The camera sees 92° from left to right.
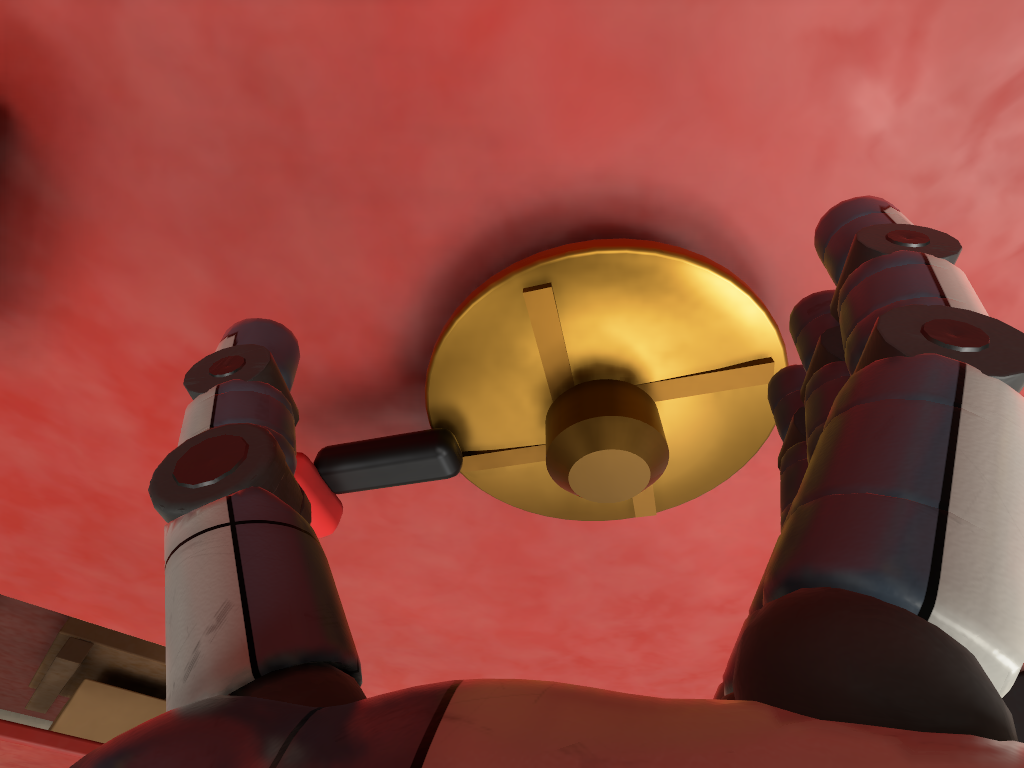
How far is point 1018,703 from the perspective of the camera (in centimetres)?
225.6

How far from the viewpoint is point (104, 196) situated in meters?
0.220

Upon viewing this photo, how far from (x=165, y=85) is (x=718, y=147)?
0.709ft

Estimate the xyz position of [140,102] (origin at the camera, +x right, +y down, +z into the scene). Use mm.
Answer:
(-146, -111, 195)

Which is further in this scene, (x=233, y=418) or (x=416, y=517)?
(x=416, y=517)

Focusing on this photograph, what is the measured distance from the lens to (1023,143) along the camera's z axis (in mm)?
191

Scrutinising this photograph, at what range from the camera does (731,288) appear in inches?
8.07

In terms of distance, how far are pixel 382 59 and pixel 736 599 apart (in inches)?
17.23

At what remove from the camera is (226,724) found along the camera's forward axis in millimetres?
41

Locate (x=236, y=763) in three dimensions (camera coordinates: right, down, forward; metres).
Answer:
(-0.020, 0.028, 0.037)

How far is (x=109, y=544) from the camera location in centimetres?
39.7

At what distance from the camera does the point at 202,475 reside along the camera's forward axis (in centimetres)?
8.6

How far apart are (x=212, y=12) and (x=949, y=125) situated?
27.4 centimetres

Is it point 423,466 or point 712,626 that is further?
point 712,626

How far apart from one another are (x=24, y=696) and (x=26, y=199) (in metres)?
4.577

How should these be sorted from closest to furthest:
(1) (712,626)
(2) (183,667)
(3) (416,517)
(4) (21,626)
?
(2) (183,667)
(3) (416,517)
(1) (712,626)
(4) (21,626)

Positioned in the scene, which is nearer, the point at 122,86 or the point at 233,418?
the point at 233,418

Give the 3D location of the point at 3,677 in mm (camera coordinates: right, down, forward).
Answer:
(-3021, 1743, 2949)

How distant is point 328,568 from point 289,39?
0.191m

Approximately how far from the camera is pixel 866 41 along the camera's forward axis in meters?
0.173

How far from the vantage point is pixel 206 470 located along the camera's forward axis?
0.286ft

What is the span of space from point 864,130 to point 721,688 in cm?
20.9

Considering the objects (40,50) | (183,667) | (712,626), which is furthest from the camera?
(712,626)
